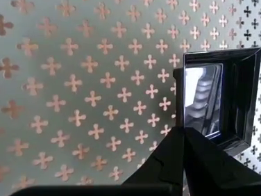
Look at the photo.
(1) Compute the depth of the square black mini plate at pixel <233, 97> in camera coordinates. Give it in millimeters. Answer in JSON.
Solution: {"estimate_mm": 129}
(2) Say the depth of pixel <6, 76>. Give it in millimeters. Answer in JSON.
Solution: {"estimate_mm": 93}
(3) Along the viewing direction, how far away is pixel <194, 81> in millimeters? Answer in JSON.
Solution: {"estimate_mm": 116}
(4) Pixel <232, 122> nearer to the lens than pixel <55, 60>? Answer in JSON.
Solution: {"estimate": false}
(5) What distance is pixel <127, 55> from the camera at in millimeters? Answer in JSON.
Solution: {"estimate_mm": 113}
